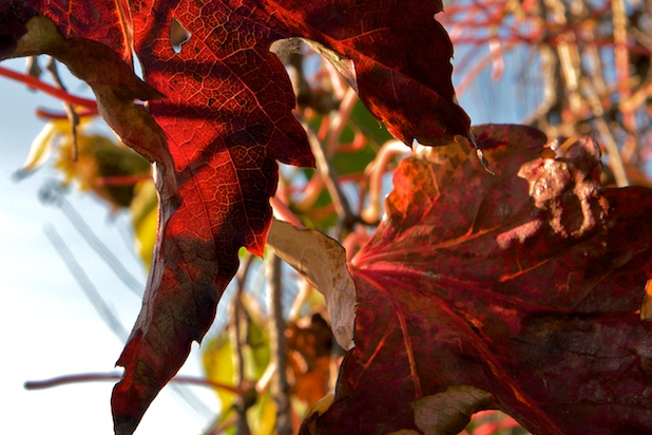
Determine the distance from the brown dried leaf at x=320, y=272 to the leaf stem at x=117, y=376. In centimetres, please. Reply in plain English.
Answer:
They're about 14.8 centimetres apart.
